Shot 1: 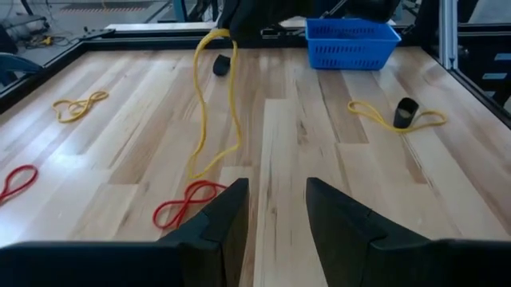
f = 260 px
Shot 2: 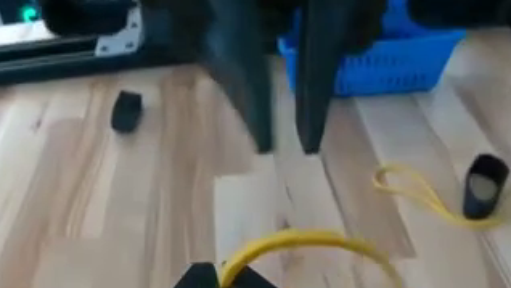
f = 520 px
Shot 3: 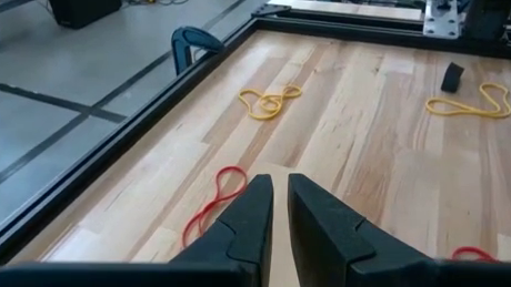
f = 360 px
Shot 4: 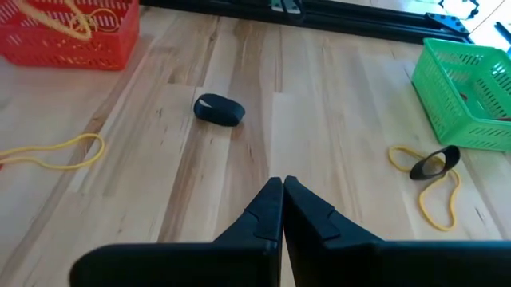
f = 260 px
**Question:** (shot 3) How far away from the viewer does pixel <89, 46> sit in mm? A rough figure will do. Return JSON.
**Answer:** {"answer_mm": 2820}

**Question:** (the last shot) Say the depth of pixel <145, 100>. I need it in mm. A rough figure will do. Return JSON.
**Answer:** {"answer_mm": 295}

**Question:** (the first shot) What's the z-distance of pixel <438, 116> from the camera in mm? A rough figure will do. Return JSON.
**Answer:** {"answer_mm": 351}

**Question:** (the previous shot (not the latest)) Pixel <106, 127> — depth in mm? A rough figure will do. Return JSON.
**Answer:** {"answer_mm": 1944}

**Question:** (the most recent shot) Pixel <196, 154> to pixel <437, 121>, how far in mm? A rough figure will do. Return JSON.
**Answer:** {"answer_mm": 285}

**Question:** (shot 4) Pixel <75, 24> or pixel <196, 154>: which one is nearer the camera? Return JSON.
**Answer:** {"answer": "pixel <196, 154>"}

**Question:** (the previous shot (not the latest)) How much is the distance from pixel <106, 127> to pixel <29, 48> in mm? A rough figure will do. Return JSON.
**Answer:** {"answer_mm": 1536}

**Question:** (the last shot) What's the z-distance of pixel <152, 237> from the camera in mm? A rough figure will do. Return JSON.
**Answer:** {"answer_mm": 206}

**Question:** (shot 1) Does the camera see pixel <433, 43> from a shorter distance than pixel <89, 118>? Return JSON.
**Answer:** {"answer": false}

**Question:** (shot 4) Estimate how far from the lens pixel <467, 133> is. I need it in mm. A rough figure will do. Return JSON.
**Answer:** {"answer_mm": 277}

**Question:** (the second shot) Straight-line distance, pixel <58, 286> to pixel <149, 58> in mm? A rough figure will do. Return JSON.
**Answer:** {"answer_mm": 313}

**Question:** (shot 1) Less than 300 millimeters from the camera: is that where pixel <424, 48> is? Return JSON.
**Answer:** {"answer": false}

